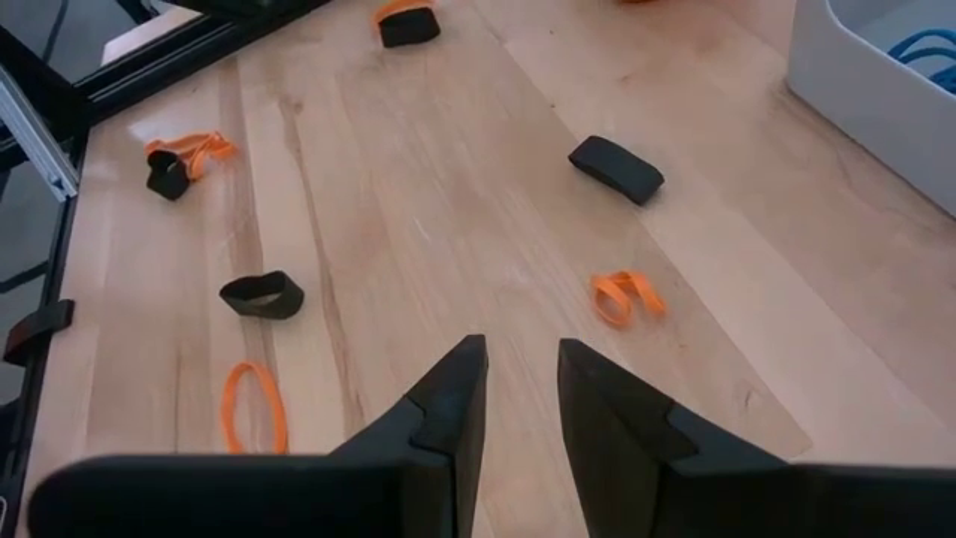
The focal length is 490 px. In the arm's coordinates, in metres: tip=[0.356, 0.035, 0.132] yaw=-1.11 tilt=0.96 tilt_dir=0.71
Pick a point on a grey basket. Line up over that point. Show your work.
Grey basket: at (877, 97)
Going straight down, the gripper lands at: (607, 464)
Gap right in the image ≈ 0.155 m
Gap up in the image ≈ 0.154 m
Image right, in the arm's axes = (cos(yaw), sin(yaw)) = (cos(-1.11), sin(-1.11)) = (0.445, -0.896)
Image up, in the arm's axes = (-sin(yaw), cos(yaw)) = (0.896, 0.445)
Move = gap right × image right + gap up × image up = 0.155 × (0.445, -0.896) + 0.154 × (0.896, 0.445) = (0.207, -0.070) m
Goal = tip + move = (0.356, 0.035) + (0.207, -0.070) = (0.563, -0.035) m
Length of the move = √(0.207² + (-0.070)²) = 0.219 m
Lined up before the move (within 0.02 m)? 0.219 ≥ 0.02, so no
